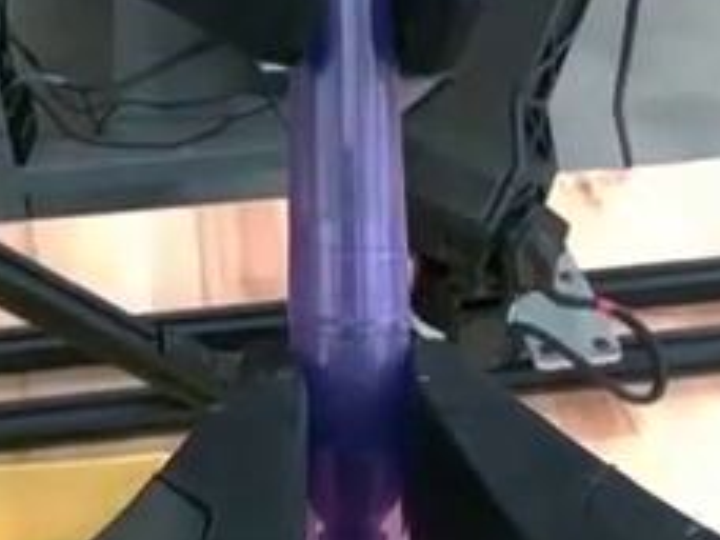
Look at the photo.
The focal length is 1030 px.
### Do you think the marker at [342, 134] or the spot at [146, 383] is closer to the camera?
marker at [342, 134]

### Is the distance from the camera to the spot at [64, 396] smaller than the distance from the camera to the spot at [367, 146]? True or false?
False

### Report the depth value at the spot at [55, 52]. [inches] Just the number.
79.3

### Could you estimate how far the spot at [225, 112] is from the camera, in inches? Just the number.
74.2

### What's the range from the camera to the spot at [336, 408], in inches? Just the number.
3.7

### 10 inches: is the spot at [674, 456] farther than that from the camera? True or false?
True

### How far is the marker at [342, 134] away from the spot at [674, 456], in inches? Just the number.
20.0

